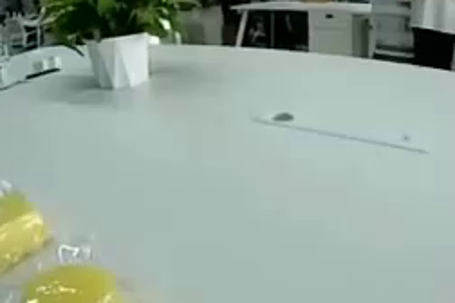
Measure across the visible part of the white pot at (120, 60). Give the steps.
True size ≈ 13.6 cm
Opposite edges: (92, 67), (147, 58)
Size in the image = √((147 − 92)² + (67 − 58)²) = 56 px
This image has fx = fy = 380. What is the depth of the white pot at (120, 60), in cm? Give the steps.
Distance from the camera = focal length × true size / size in the image = 380 × 13.6 / 56 = 92.3 cm
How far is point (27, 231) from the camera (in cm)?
34.0
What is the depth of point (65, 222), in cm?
39.6
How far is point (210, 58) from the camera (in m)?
1.138
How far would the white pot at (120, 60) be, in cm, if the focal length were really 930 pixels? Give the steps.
Distance from the camera = focal length × true size / size in the image = 930 × 13.6 / 56 = 225.9 cm
